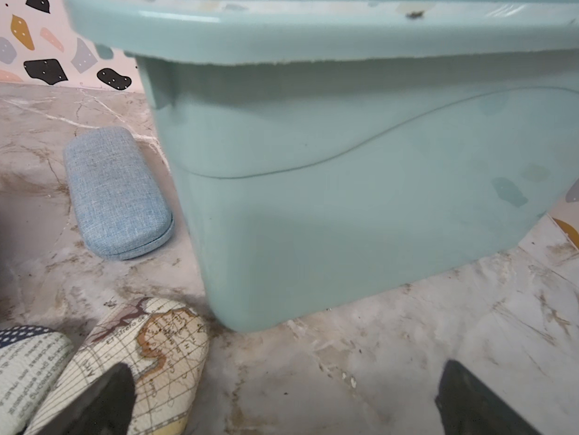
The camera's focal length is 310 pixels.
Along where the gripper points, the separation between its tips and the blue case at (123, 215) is 13 centimeters.
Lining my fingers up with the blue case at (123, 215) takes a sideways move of 11 centimeters left.
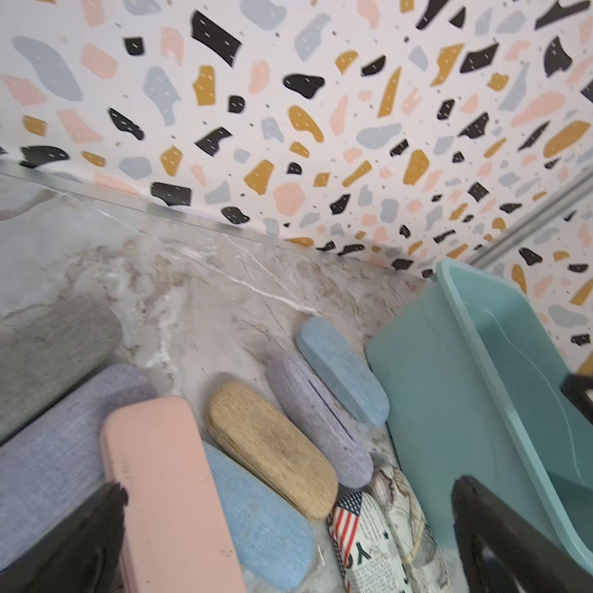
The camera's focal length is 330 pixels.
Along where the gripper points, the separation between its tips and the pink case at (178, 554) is 7 centimeters.
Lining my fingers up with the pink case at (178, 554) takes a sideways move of 7 centimeters left.
